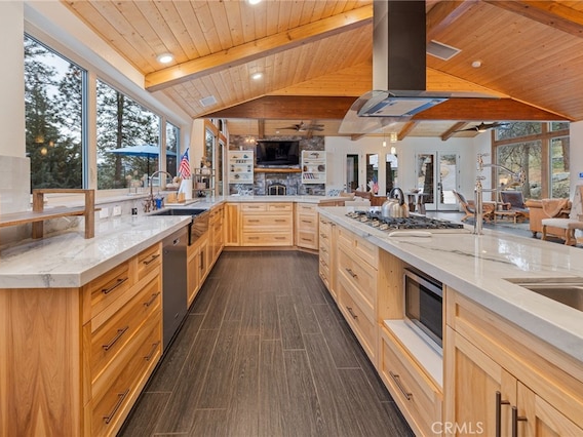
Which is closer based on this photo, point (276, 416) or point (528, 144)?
point (276, 416)

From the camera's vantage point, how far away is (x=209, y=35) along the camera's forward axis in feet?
11.0

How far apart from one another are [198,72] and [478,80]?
19.0ft

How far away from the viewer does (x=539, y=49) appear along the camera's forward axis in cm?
537

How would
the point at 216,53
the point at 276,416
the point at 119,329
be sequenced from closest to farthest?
the point at 119,329 → the point at 276,416 → the point at 216,53

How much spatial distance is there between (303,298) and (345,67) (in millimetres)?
4918

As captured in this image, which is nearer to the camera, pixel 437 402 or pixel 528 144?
pixel 437 402

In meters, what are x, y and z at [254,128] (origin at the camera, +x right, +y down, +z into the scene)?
(-1.16, -2.74, 10.03)

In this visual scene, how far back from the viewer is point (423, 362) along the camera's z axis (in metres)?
1.43

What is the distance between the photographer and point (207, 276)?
13.7ft

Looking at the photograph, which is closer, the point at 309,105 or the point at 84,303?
the point at 84,303

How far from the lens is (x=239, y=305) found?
3238 millimetres

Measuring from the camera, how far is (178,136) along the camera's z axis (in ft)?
18.2

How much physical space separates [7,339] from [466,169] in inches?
547

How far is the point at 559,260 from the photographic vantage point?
128cm

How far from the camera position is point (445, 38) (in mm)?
5683

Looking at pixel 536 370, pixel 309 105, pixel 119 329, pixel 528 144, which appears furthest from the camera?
pixel 528 144

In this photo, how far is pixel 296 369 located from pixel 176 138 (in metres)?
4.53

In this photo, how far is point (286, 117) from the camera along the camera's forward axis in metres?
6.41

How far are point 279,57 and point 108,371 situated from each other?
4.64 m

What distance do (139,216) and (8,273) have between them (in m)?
1.98

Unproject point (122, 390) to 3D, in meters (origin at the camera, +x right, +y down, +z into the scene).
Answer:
(-0.76, 0.77, 1.45)

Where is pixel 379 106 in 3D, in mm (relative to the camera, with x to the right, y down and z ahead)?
(663, -853, 2531)
